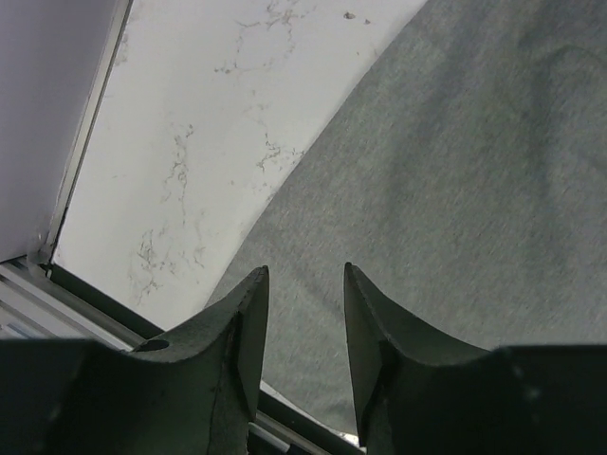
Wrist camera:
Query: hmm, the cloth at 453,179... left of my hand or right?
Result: Right.
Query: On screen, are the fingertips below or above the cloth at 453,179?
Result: Below.
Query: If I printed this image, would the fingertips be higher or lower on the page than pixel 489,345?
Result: Higher.
